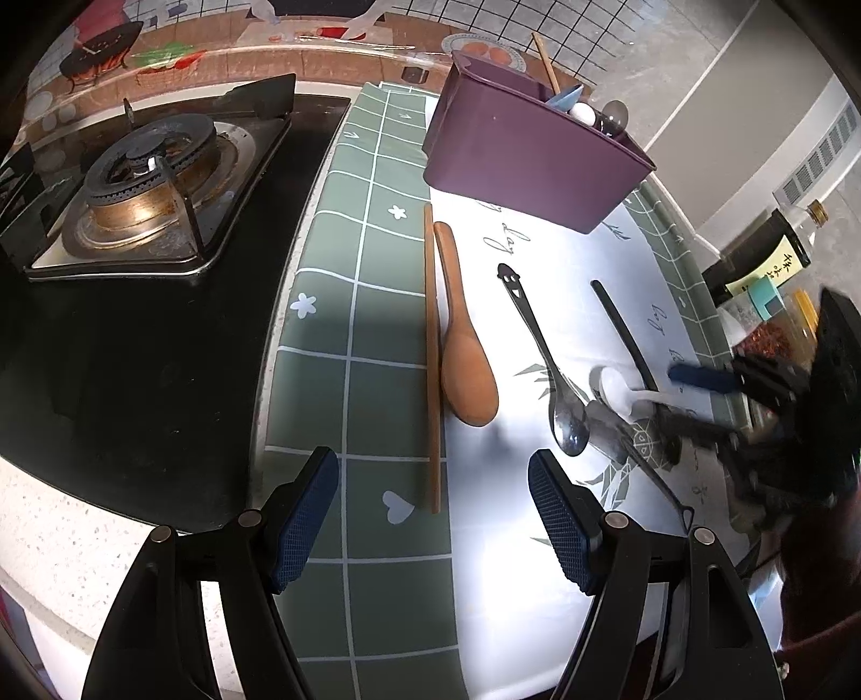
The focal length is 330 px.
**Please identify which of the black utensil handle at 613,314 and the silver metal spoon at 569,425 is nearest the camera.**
The silver metal spoon.

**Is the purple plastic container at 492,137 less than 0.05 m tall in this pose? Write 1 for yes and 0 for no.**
0

